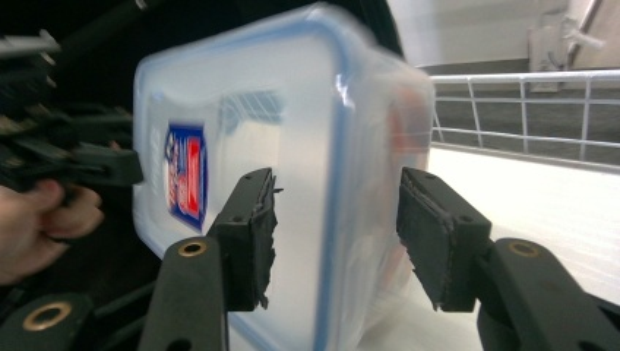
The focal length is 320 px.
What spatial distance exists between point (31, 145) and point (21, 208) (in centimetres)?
5.5

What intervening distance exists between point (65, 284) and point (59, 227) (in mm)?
1064

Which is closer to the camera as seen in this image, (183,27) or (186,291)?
(186,291)

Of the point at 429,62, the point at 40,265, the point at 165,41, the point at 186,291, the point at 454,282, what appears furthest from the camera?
the point at 429,62

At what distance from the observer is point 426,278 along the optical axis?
8.3 centimetres

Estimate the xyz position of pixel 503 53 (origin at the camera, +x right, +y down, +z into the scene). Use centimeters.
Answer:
(86.8, -54.5, 141.0)

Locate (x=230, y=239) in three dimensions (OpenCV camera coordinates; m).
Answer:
(-0.018, 0.014, 0.071)

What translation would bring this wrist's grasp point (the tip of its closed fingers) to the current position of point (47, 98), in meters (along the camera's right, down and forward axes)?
(-0.215, -0.067, 0.136)

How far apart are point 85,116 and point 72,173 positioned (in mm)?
71

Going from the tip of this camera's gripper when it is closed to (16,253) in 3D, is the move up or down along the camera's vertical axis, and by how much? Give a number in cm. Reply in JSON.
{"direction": "down", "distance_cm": 5.9}

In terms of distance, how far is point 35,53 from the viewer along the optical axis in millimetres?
236

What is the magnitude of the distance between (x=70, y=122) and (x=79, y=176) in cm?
6.2

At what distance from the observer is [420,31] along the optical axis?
159.5cm

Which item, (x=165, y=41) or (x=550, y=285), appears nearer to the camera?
(x=550, y=285)

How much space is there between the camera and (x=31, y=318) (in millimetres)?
50

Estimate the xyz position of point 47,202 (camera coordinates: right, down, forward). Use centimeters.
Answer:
(-19.5, 2.0, 23.5)

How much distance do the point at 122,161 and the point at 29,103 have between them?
0.343ft

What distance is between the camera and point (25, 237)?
25.4 cm

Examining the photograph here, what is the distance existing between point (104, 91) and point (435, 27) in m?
1.435

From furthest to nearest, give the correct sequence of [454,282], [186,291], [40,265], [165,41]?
[165,41], [40,265], [454,282], [186,291]

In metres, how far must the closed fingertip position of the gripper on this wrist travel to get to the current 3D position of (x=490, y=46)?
1.647

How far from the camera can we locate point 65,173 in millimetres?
210

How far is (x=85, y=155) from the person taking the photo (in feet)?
0.669

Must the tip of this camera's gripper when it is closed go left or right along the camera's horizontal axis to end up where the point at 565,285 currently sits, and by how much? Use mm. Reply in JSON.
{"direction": "right", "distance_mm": 36}

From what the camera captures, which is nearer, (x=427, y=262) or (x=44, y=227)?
(x=427, y=262)

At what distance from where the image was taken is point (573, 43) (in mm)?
1222

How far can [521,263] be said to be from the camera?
0.202ft
